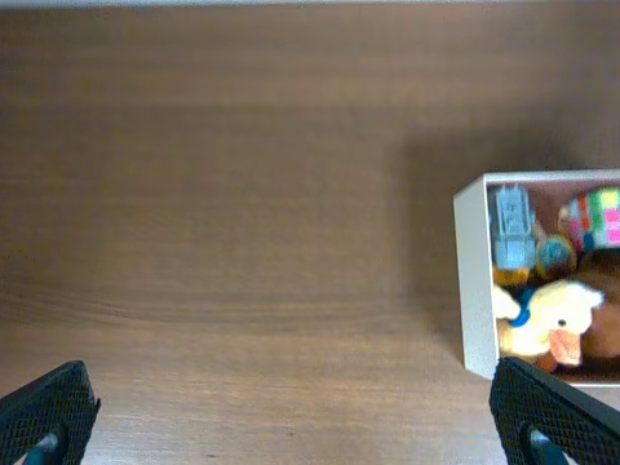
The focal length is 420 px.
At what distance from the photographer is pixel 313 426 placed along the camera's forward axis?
0.456 meters

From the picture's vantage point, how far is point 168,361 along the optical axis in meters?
0.470

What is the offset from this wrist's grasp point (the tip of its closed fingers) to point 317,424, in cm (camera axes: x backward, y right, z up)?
(-36.1, 1.1, -17.6)

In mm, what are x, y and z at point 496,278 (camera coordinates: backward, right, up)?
(-433, 190, -47)

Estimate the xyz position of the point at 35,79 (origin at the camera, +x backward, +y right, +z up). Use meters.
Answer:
(-0.527, -0.355, 0.198)

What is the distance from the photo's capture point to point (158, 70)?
1.718 ft

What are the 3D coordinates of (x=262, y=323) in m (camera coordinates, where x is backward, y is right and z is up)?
(-0.474, -0.054, -0.103)

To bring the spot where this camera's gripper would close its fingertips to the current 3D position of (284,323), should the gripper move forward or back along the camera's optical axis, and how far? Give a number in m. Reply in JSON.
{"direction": "forward", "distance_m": 0.378}

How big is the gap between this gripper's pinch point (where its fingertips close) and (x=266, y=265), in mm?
391

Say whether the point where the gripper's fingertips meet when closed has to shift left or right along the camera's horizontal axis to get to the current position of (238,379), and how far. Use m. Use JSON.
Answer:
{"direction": "left", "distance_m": 0.077}

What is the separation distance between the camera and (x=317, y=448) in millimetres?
453

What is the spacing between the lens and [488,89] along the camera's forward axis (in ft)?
1.675

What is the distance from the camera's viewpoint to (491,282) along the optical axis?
1.278 ft

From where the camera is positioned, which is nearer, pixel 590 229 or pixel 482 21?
pixel 590 229

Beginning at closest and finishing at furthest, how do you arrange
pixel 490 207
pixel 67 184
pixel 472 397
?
pixel 490 207, pixel 472 397, pixel 67 184

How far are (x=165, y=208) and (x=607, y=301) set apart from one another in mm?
465

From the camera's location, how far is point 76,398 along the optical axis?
87 mm

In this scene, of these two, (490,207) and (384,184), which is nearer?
(490,207)

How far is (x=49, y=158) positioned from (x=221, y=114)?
0.729 ft

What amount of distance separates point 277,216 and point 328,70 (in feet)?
0.634

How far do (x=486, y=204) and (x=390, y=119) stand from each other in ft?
0.549

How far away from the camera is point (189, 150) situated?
50.7 centimetres

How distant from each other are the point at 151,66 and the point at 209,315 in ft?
1.055

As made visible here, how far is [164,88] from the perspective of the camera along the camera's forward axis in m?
0.520

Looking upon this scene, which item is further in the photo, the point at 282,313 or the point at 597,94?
the point at 597,94

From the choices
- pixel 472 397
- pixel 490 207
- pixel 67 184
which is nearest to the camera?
pixel 490 207

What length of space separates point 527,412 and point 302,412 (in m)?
0.412
